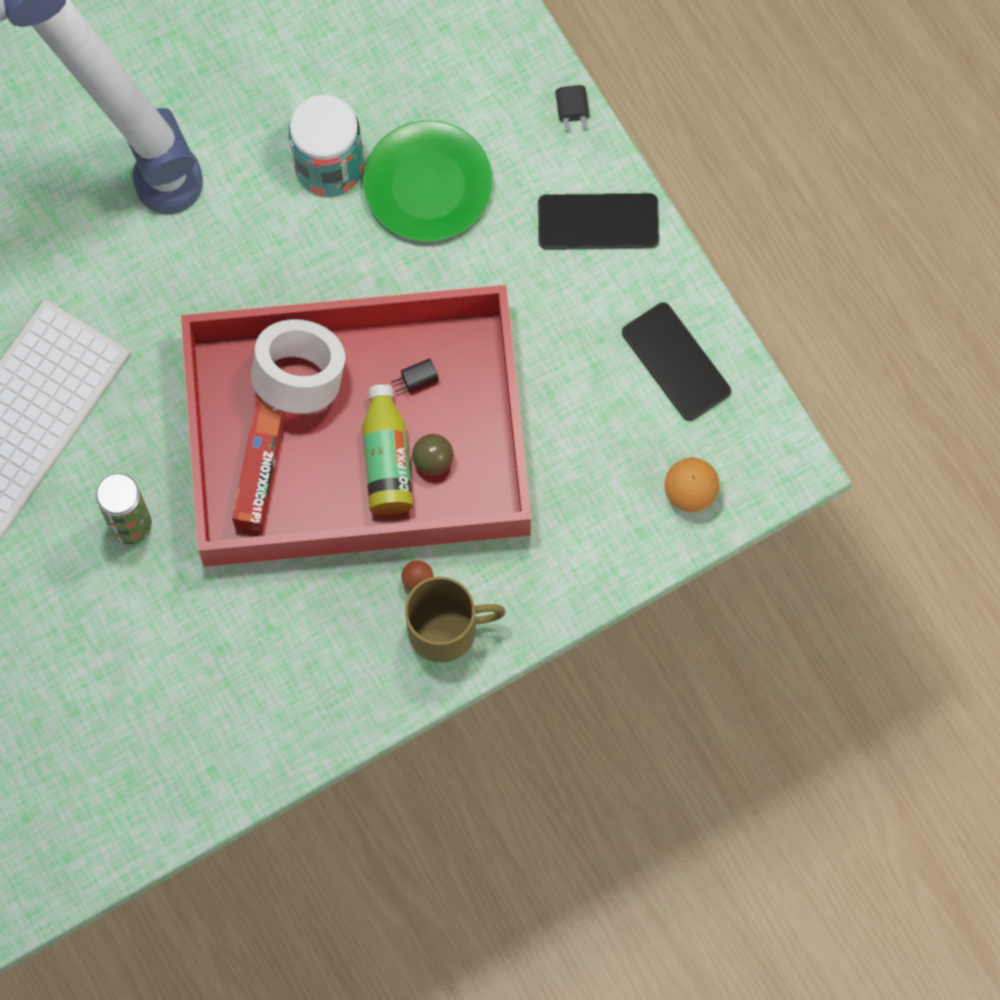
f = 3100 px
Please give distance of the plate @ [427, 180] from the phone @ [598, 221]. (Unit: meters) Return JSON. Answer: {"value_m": 0.22}
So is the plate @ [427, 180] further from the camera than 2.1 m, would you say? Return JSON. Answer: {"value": true}
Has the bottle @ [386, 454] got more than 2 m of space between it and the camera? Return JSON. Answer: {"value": true}
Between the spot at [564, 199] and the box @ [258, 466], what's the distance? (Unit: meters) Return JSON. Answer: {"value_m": 0.52}
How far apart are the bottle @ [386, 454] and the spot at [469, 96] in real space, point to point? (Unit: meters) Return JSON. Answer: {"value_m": 0.51}
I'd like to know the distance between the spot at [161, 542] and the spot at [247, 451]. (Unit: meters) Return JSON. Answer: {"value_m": 0.15}
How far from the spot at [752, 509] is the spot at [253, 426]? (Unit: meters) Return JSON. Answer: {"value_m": 0.62}
